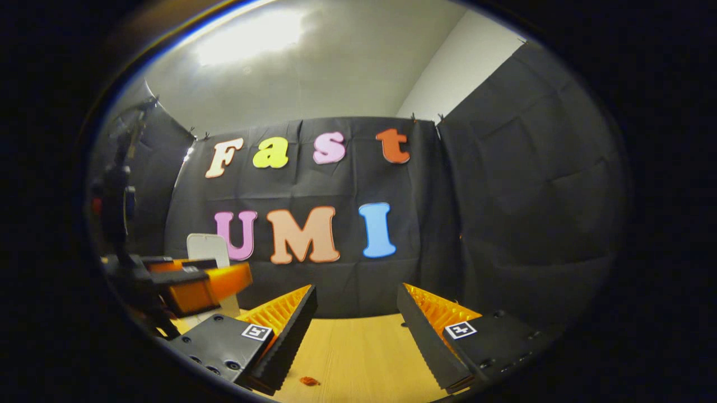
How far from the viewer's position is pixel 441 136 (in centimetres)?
122.1

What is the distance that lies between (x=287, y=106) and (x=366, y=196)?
99.55 inches

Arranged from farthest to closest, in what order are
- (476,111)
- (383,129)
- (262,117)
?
(262,117) > (383,129) > (476,111)

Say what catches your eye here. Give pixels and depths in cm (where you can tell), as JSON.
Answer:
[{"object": "table", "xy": [364, 352], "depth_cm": 52.0}, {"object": "small scrap", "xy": [308, 381]}, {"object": "raised lid", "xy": [208, 251]}]

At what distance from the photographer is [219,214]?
0.950m

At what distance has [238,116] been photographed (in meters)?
2.167

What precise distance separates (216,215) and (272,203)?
42.1 centimetres

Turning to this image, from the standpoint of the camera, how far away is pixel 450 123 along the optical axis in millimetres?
1104

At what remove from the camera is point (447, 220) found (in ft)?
3.314

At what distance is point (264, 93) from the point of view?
188.1cm

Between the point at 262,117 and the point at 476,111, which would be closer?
the point at 476,111

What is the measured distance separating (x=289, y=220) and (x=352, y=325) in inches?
28.10

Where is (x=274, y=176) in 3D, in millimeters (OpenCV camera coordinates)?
(-483, -303, 1049)

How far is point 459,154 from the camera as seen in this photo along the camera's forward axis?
40.52 inches

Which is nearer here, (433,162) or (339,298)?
(339,298)

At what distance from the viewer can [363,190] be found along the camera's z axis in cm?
103.5

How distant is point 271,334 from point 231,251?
1.076 meters

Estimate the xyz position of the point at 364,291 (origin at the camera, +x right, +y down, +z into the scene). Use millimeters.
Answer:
(64, 431, 893)
